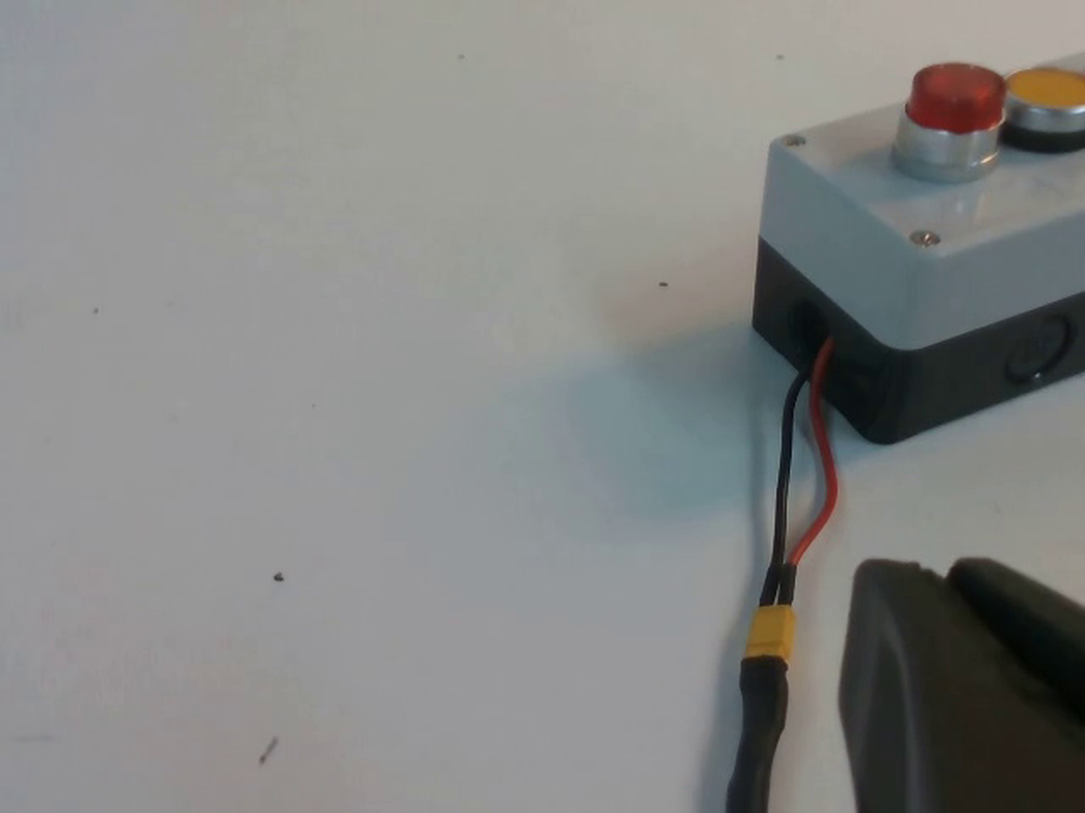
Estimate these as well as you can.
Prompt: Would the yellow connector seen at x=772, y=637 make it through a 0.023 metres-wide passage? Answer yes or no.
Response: Yes.

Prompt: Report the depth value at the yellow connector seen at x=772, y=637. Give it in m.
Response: 0.243

